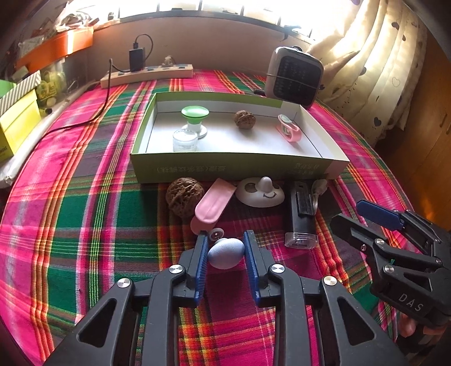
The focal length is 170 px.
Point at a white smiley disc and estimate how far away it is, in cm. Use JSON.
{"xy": [261, 193], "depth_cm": 13.9}
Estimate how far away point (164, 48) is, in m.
0.40
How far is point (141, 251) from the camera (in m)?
0.12
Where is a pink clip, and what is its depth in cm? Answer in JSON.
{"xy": [214, 204], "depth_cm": 12.3}
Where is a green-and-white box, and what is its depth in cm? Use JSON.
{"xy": [234, 169], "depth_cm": 15.4}
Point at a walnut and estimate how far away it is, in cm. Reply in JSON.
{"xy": [185, 196], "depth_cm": 12.1}
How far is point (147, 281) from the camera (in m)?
0.07
